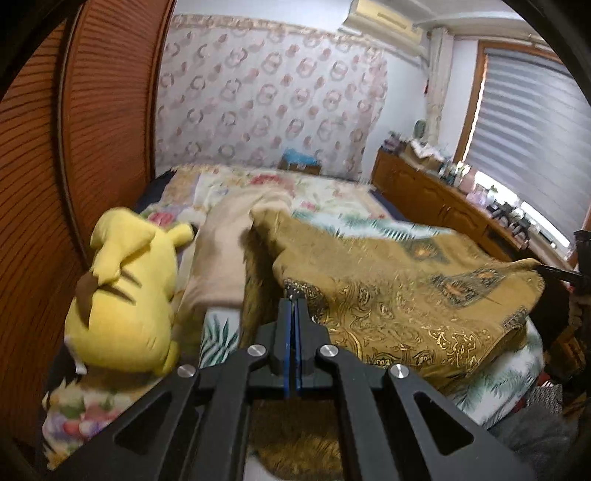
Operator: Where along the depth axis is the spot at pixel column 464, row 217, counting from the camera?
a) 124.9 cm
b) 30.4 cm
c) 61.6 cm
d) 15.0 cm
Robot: a
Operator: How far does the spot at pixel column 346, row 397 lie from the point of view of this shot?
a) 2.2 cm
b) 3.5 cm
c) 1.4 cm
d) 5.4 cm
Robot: d
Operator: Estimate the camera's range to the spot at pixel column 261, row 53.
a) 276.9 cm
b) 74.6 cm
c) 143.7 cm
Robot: c
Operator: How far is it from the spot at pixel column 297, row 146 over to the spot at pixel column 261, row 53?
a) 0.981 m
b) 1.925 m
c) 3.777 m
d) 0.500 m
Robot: a
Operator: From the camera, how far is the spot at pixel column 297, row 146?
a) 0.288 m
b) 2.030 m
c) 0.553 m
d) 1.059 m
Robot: b
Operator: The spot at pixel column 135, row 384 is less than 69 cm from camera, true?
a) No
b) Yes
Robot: b
